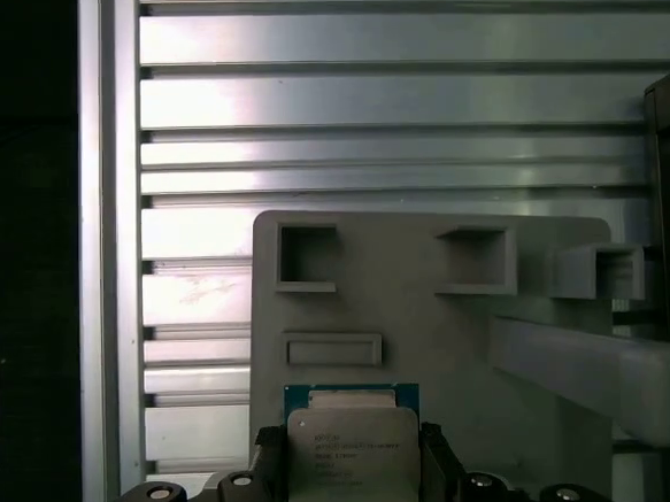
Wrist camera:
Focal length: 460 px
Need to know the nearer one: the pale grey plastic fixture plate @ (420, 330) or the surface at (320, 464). the surface at (320, 464)
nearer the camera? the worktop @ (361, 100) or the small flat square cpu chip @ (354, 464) the small flat square cpu chip
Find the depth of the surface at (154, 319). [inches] 10.6 inches
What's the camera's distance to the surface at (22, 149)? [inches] 42.5 inches
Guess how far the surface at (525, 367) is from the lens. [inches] 8.9 inches
